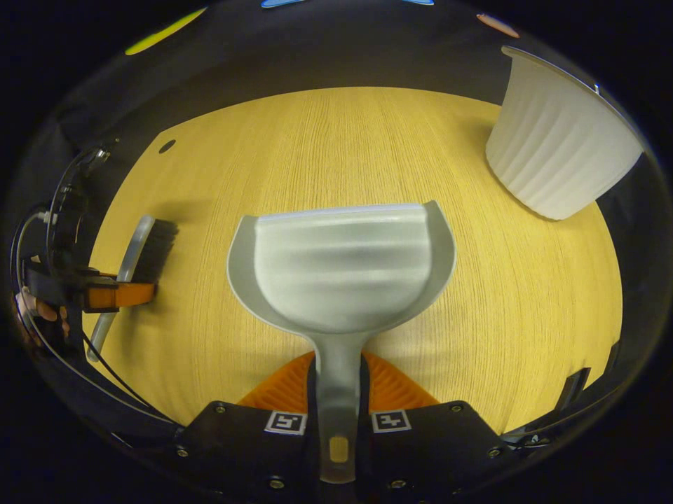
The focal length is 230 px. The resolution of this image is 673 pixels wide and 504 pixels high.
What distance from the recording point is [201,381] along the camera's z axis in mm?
161

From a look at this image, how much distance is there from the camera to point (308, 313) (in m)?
0.164

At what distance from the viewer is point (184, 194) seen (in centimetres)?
25.6

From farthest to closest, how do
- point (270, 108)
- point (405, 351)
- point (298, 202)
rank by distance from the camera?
point (270, 108) > point (298, 202) > point (405, 351)

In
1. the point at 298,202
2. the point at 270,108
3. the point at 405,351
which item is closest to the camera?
the point at 405,351

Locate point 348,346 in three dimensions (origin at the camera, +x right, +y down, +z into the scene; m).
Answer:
(0.007, 0.064, 0.124)

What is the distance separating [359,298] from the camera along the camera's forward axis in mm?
166

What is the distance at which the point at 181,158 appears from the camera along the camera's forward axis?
0.963 feet

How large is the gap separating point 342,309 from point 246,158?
254mm

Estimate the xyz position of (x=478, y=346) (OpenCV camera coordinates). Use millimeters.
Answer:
(126, 93, 152)

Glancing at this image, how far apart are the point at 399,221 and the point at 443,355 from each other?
0.136 meters

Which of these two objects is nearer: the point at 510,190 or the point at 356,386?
the point at 356,386

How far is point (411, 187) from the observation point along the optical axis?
0.220 m

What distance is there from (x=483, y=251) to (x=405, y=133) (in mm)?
202

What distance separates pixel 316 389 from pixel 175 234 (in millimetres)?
257

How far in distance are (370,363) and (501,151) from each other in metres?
0.274

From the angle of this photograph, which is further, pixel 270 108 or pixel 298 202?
pixel 270 108

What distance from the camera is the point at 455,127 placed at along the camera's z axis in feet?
0.847

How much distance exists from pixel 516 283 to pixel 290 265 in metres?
0.218

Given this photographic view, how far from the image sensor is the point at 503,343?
14.8 cm

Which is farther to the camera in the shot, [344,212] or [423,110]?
[423,110]

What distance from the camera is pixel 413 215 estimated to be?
0.602 feet

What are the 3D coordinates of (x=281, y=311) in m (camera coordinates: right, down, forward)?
(-0.043, 0.053, 0.165)
